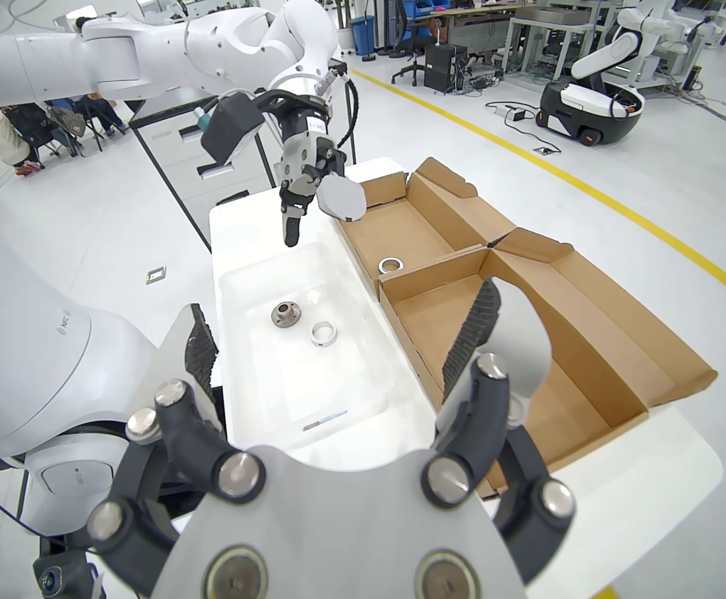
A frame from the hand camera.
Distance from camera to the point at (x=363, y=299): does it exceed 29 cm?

Yes.

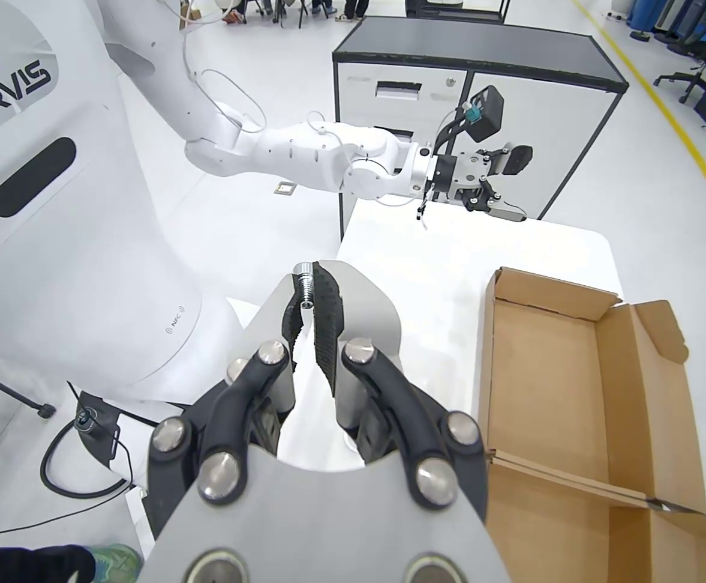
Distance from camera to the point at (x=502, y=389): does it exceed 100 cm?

No.

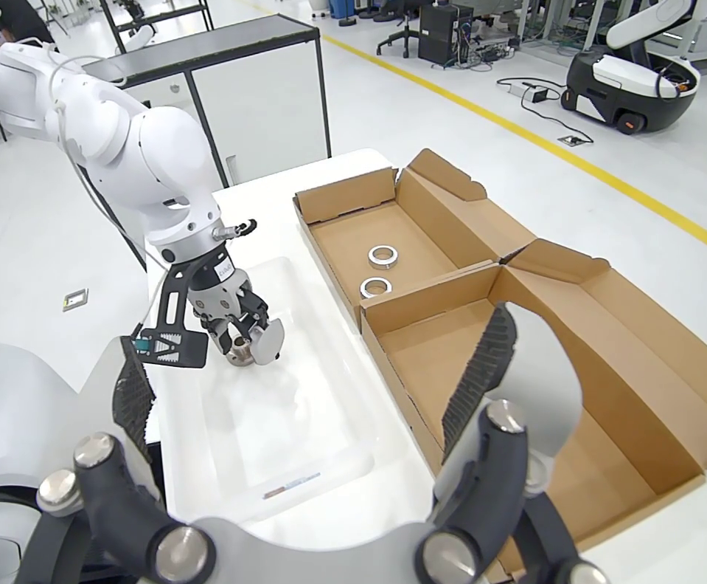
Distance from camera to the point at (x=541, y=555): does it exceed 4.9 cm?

Yes.

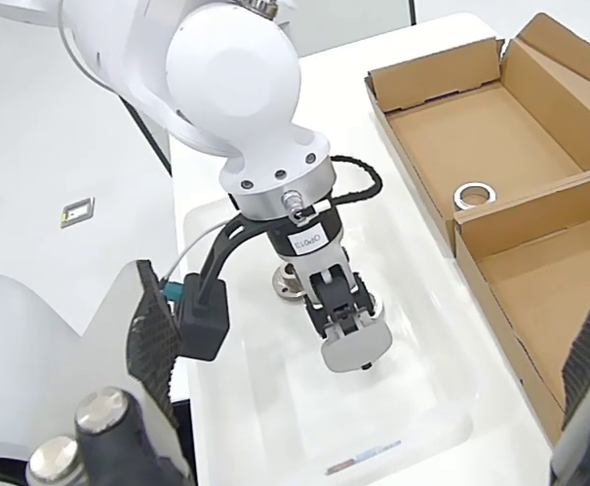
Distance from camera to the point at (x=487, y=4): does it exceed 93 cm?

Yes.

